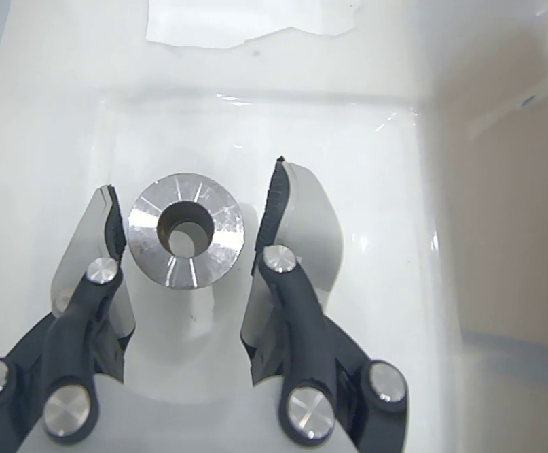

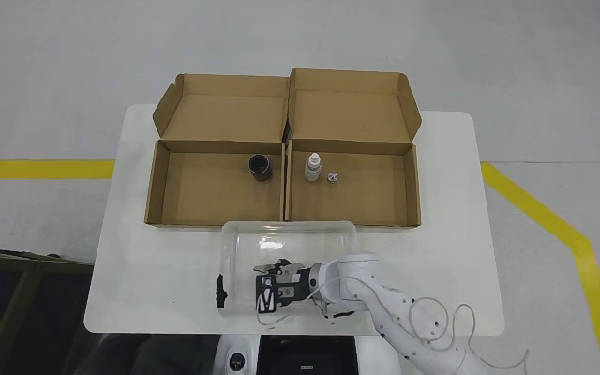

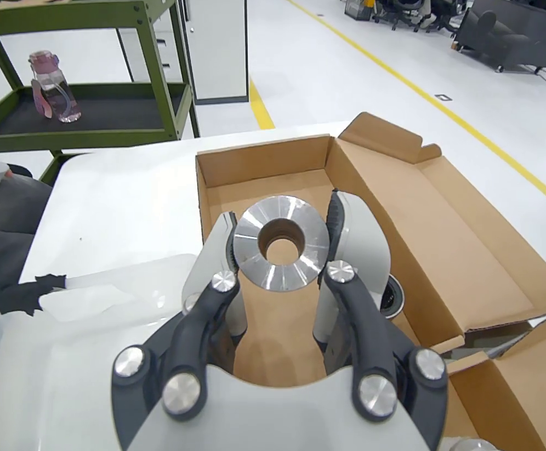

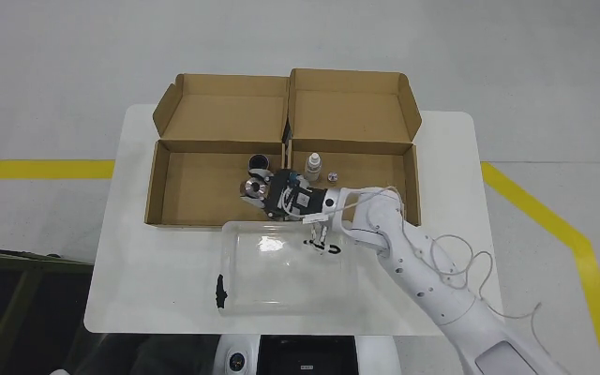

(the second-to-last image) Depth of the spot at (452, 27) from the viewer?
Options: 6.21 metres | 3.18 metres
3.18 metres
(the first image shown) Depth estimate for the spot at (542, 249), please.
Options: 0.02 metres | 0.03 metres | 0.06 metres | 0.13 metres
0.13 metres
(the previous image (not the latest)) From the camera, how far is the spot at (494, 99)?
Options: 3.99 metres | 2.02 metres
2.02 metres
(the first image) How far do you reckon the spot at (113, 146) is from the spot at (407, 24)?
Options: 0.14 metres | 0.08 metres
0.14 metres
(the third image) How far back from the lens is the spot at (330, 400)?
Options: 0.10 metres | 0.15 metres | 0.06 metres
0.06 metres
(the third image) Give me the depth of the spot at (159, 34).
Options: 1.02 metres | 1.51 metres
1.51 metres
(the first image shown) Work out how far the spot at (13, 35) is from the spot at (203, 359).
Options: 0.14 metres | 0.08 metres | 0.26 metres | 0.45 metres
0.14 metres
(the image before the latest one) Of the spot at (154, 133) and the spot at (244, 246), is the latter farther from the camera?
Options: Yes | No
No
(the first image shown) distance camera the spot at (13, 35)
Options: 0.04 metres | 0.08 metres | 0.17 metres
0.08 metres
